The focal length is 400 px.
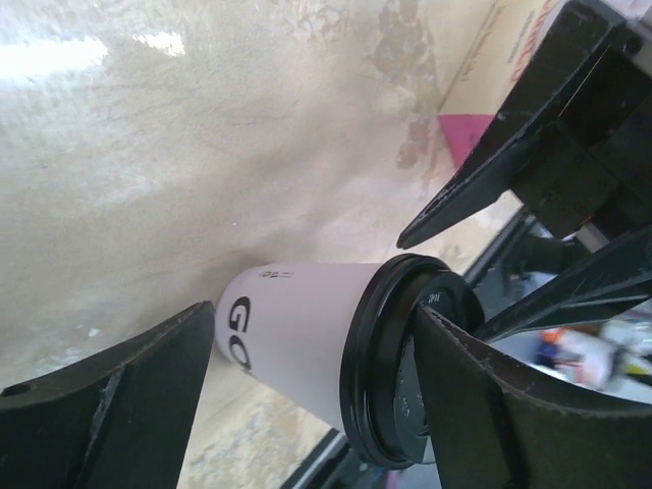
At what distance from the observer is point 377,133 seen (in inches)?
12.17

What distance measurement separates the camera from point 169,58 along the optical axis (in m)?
0.177

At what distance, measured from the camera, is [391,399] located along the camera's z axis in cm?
13.6

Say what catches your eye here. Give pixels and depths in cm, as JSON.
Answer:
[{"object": "coffee", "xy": [307, 337], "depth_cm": 16.0}]

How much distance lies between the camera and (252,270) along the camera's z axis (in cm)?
22.4

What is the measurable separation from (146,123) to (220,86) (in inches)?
1.76

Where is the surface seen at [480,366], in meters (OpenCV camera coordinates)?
(0.033, 0.026, 0.087)

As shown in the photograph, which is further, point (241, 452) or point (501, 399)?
point (241, 452)

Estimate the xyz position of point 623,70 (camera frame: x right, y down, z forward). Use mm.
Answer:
(119, -72, 160)

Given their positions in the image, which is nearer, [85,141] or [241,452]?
[85,141]

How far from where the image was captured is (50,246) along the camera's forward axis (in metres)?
0.154

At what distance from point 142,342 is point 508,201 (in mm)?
599

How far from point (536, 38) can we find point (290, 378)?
383 millimetres

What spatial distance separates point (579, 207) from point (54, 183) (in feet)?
0.750

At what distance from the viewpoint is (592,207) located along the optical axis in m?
0.183

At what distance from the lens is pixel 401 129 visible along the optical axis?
0.334 m

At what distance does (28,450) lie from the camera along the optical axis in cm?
5.7

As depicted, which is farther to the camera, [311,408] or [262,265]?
[262,265]
